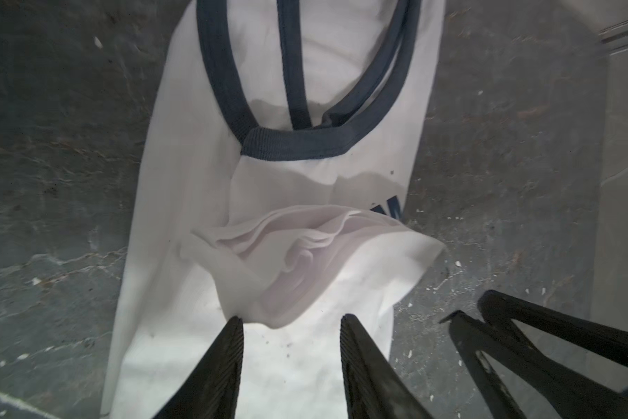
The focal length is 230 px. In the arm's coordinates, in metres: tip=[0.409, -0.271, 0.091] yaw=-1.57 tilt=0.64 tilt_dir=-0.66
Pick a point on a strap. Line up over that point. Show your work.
Strap: pixel (291, 51)
Where the gripper would land: (246, 284)
Error right in the image ≈ 0.029 m
Error up in the image ≈ 0.151 m
Image right, in the arm's axes = (cos(yaw), sin(yaw)) = (cos(-1.57), sin(-1.57)) = (0.001, -1.000)
Image up, in the arm's axes = (-sin(yaw), cos(yaw)) = (1.000, 0.001)
Move = error right × image right + error up × image up = 0.029 × (0.001, -1.000) + 0.151 × (1.000, 0.001) = (0.151, -0.029) m
Target = tip + move = (0.409, -0.271) + (0.151, -0.029) = (0.560, -0.300) m
Distance to move = √(0.151² + (-0.029)²) = 0.154 m
Lined up to begin with (within 0.02 m)? 0.154 ≥ 0.02, so no
